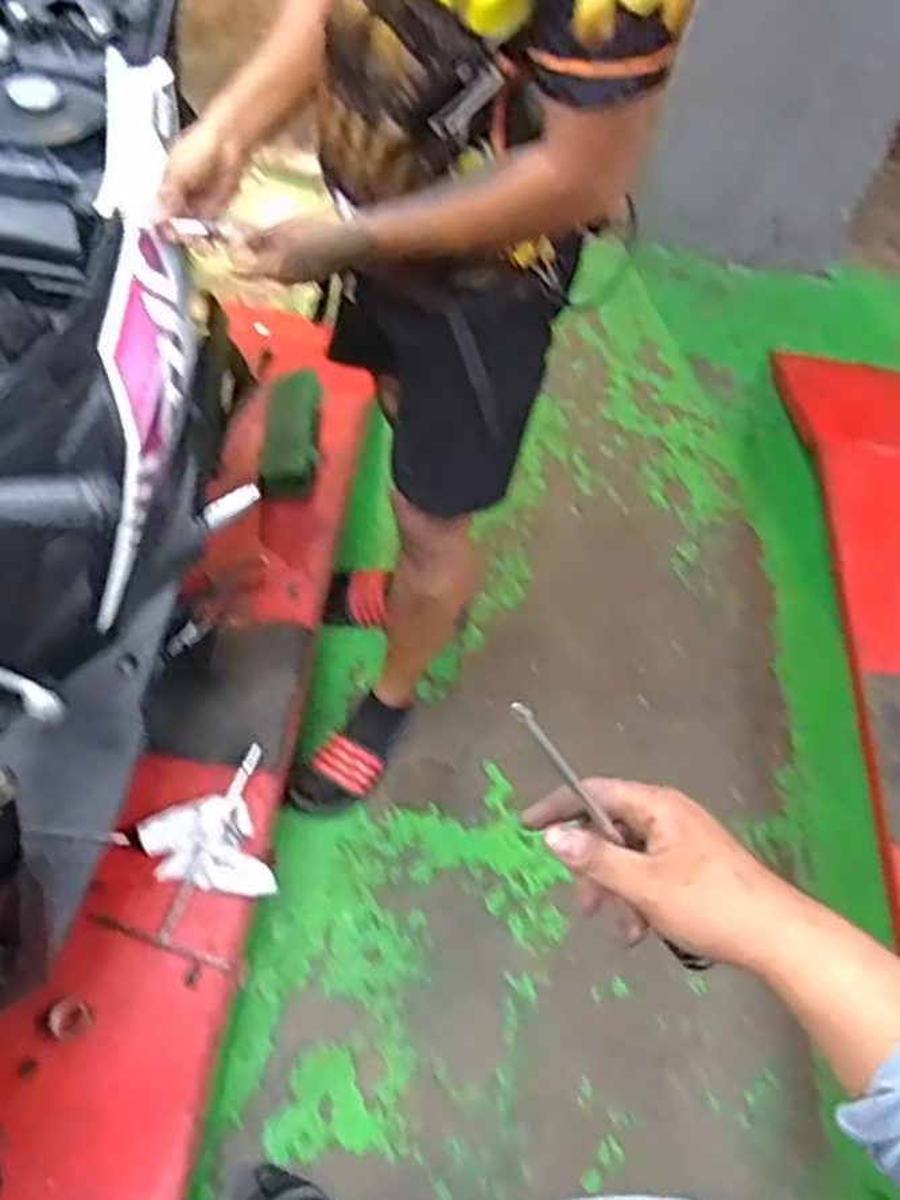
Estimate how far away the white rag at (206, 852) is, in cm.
129.6
